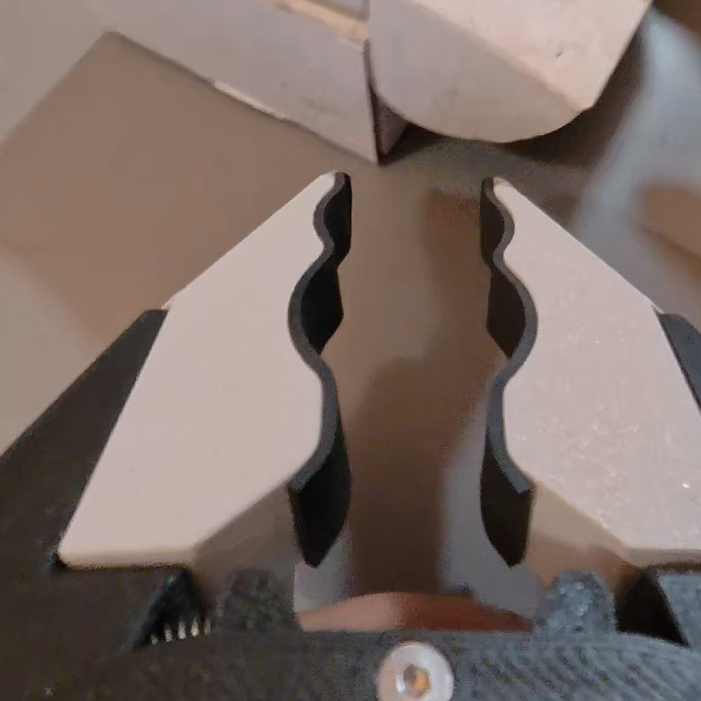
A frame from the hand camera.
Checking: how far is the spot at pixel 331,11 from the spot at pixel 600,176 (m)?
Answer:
0.09 m
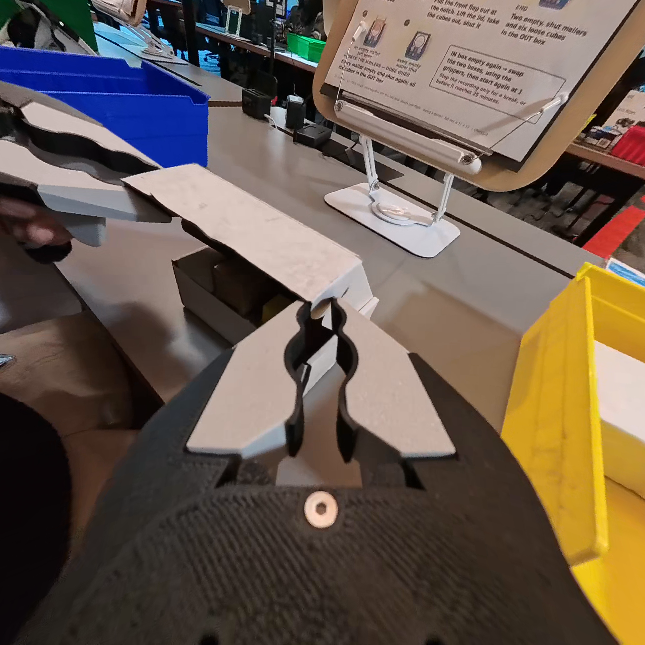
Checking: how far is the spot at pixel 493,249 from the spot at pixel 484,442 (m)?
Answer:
0.53 m
